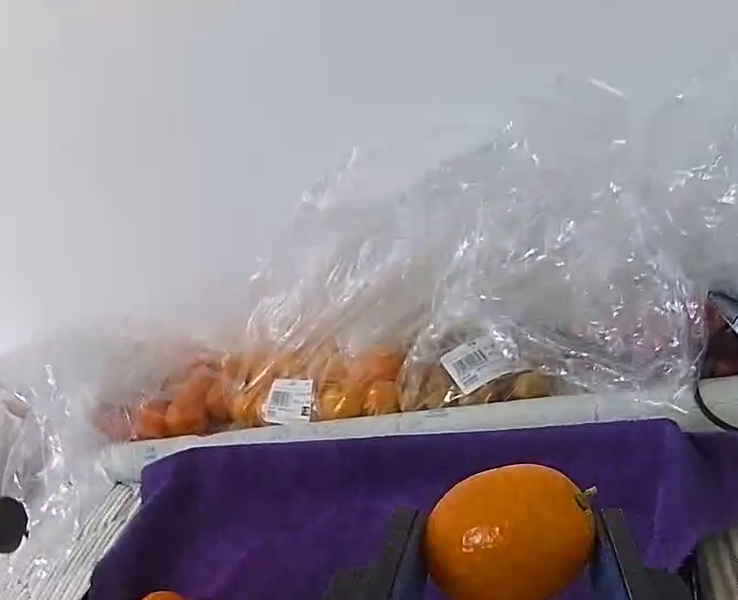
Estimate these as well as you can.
As far as I can tell, the point at column 654, row 124 is 26.2 cm from the camera.
From where the picture was taken, the point at column 428, row 196 is about 43.0 cm away.
The z-distance from the camera to the point at column 733, row 524 is 21.1 cm.
The scene depth at the point at column 635, row 284 is 30.8 cm.
